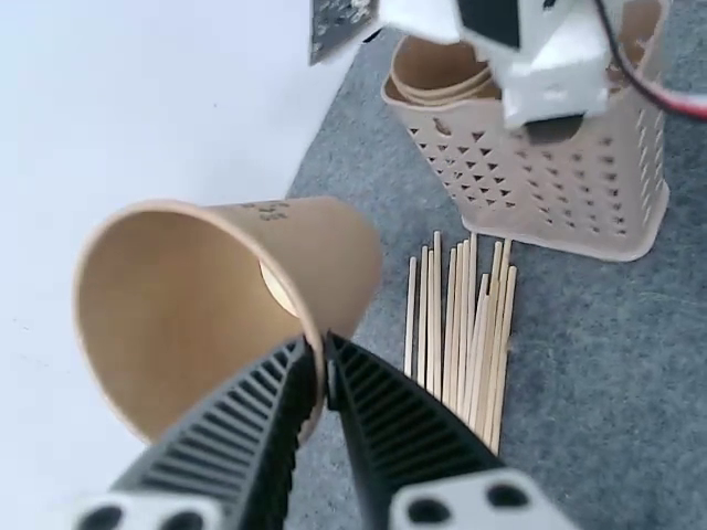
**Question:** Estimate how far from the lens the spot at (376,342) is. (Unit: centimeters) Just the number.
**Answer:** 38.2

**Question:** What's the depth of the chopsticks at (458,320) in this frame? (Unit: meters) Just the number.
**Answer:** 0.359

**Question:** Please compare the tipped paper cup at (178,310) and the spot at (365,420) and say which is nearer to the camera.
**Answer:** spot at (365,420)

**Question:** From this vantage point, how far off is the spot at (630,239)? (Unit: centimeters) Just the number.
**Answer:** 31.1

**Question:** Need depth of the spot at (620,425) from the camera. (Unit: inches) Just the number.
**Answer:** 11.9

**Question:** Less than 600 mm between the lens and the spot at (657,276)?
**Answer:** Yes

